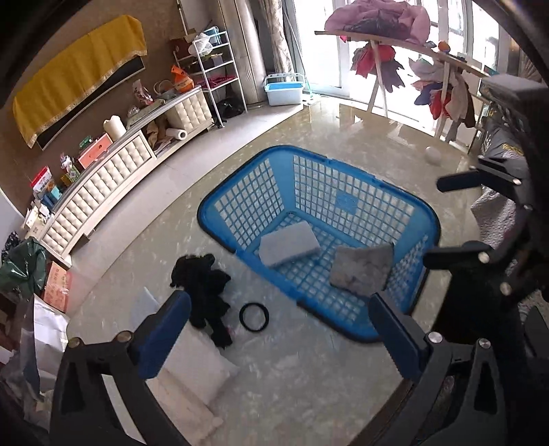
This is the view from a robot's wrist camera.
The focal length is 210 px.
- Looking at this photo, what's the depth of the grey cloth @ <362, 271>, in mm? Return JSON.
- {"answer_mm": 289}
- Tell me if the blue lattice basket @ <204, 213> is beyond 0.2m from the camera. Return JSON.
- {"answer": true}
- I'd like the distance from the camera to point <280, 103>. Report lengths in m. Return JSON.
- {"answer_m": 1.601}
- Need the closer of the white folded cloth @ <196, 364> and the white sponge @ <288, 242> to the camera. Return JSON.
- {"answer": "white folded cloth"}
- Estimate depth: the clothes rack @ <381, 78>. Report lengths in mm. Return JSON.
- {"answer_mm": 664}
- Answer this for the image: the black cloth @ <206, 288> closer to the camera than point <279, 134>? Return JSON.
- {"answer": true}
